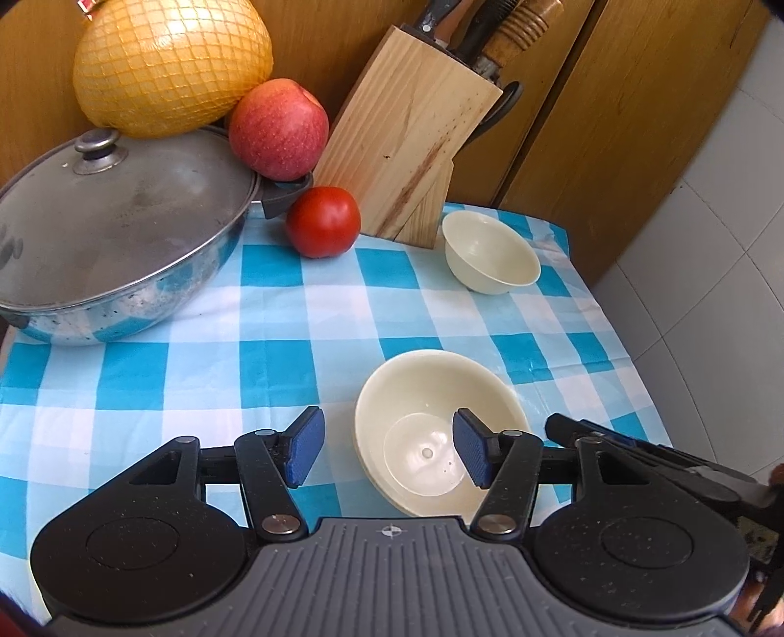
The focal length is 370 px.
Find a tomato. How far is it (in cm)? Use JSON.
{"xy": [323, 221], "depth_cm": 30.2}
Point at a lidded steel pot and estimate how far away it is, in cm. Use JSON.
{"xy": [112, 235], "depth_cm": 17.1}
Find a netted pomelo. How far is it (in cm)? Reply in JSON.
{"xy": [171, 64], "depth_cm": 15.6}
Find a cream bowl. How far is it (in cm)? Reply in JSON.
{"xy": [431, 392], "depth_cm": 25.2}
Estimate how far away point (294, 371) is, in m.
0.261
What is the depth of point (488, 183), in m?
0.469
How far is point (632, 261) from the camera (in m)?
0.641
